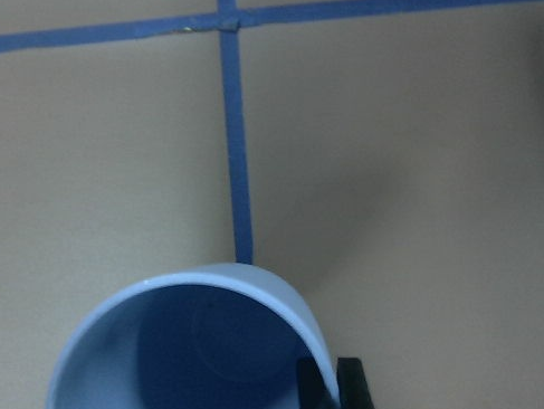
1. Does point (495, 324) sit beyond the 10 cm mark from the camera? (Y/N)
Y
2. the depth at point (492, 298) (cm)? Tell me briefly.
Looks like 27.1 cm.
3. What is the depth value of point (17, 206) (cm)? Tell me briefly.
Approximately 28.5 cm.
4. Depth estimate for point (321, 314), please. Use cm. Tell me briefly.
About 27.6 cm.
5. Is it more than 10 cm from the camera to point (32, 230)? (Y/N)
Y
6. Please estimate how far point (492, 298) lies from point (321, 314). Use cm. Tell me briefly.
9.1 cm or so.
